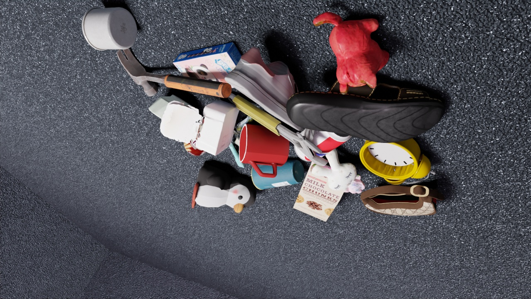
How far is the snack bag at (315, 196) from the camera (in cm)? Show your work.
Edge pixels: (314, 164), (295, 209)
True size across the view: about 12.0 cm
Apparent size = sqrt((314 - 295)^2 + (209 - 164)^2) = 49 px
Focal length: about 380 px
Depth = focal length * true size / apparent size = 380 * 12.0 / 49 = 93.1 cm
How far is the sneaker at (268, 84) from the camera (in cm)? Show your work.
Edge pixels: (227, 75), (303, 129)
True size across the view: about 17.7 cm
Apparent size = sqrt((303 - 227)^2 + (129 - 75)^2) = 93 px
Depth = focal length * true size / apparent size = 380 * 17.7 / 93 = 72.3 cm
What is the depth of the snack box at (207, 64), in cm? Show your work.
Edge pixels: (175, 66), (240, 52)
True size across the view: about 13.7 cm
Apparent size = sqrt((240 - 175)^2 + (66 - 52)^2) = 66 px
Depth = focal length * true size / apparent size = 380 * 13.7 / 66 = 78.9 cm
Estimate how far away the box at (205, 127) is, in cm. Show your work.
Edge pixels: (160, 128), (234, 128)
True size across the view: about 16.5 cm
Apparent size = 234 - 160 = 74 px
Depth = focal length * true size / apparent size = 380 * 16.5 / 74 = 84.7 cm
